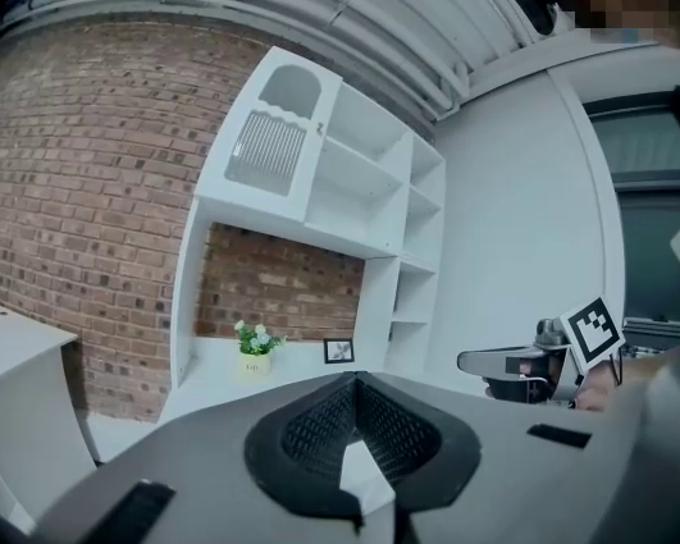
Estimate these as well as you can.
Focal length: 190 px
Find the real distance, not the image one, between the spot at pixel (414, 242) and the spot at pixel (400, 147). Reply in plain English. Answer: Best guess: 509 millimeters.
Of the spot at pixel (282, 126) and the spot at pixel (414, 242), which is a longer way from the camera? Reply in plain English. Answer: Farther: the spot at pixel (414, 242)
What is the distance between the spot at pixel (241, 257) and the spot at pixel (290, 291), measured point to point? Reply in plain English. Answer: The distance is about 253 millimeters.
